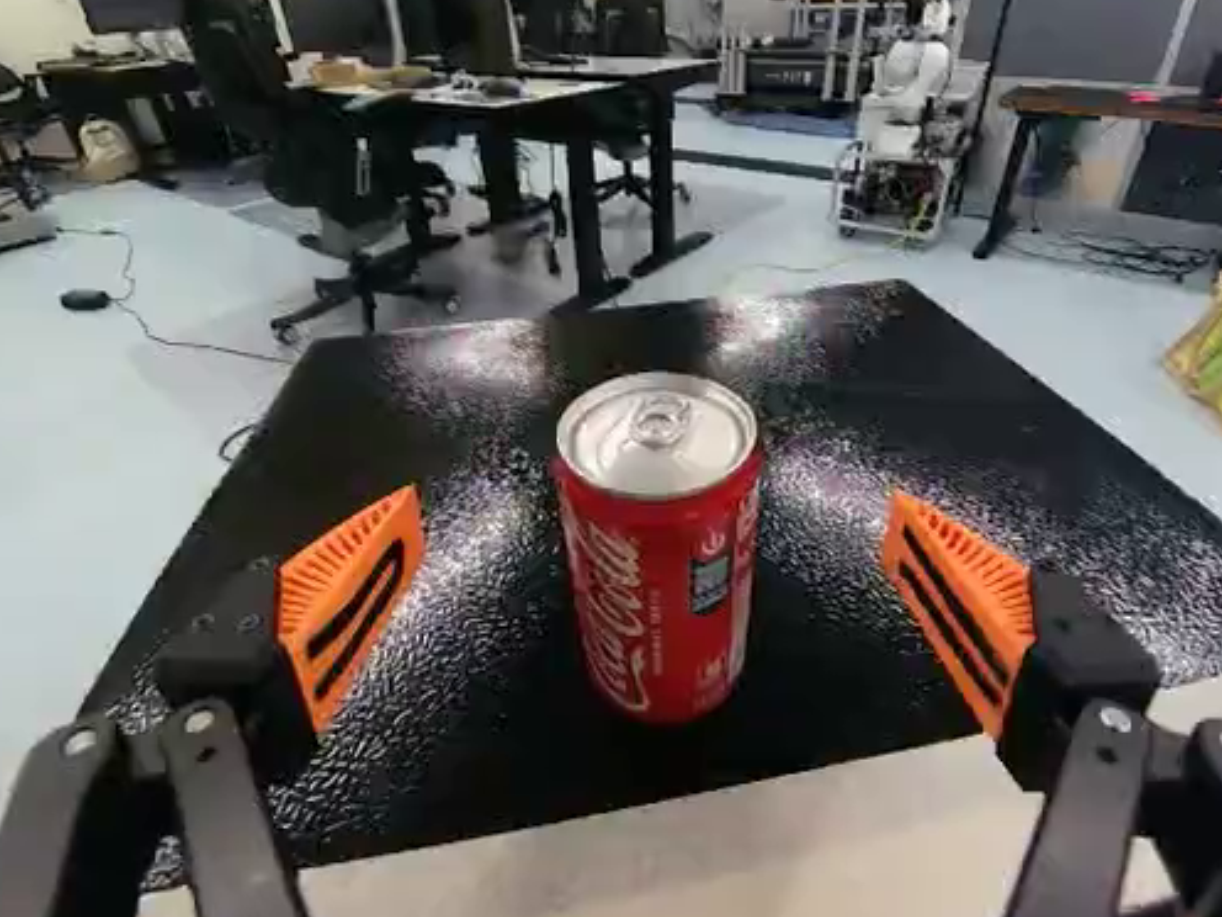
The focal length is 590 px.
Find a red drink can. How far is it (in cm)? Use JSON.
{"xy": [656, 568], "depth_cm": 15.2}
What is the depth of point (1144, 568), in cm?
24.4
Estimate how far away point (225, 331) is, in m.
2.17
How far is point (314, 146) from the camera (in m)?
1.71
